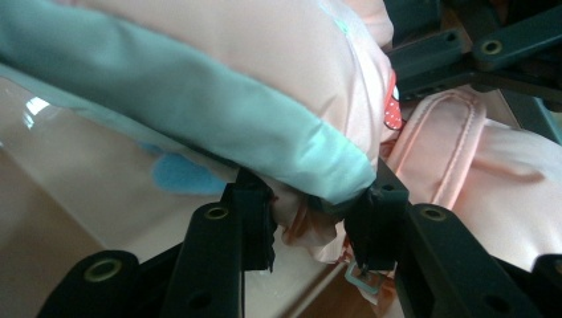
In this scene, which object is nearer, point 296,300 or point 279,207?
point 279,207

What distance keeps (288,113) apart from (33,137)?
12.9 centimetres

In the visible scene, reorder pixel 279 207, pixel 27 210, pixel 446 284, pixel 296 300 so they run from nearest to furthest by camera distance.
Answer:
pixel 446 284 < pixel 279 207 < pixel 27 210 < pixel 296 300

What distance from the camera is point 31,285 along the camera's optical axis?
0.122 metres

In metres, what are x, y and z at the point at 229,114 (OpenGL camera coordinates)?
(-0.011, 0.010, -0.064)

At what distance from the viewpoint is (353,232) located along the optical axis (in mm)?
84

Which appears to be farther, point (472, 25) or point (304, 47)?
point (472, 25)

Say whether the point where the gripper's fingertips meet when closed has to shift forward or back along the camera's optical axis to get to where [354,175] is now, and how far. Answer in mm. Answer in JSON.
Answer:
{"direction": "back", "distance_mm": 37}

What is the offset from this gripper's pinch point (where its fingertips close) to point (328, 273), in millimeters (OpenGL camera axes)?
(19, -63, -62)

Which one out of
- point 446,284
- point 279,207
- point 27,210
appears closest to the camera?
point 446,284

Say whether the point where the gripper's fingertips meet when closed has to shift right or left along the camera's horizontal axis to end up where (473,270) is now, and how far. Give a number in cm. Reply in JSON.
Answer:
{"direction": "right", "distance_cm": 2.7}

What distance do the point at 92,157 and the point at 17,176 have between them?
2.8 centimetres

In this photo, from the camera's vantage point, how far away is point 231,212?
0.075 metres

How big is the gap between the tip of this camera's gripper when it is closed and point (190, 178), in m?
0.066

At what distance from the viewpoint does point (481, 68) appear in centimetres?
9.7

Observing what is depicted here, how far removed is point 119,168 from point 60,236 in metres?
0.038

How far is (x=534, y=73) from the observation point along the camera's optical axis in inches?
3.53

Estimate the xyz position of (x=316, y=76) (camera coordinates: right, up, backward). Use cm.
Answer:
(0.8, 1.9, -6.5)

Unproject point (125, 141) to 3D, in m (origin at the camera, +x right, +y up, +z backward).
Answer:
(-0.076, 0.009, -0.141)

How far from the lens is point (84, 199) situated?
0.133m

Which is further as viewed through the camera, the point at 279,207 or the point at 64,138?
the point at 64,138

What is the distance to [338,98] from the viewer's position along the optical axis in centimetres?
6.8

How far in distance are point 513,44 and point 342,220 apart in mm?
77

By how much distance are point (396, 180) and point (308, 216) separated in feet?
0.093

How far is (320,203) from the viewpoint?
86 millimetres

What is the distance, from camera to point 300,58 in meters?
0.063

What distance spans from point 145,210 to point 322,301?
0.375 feet
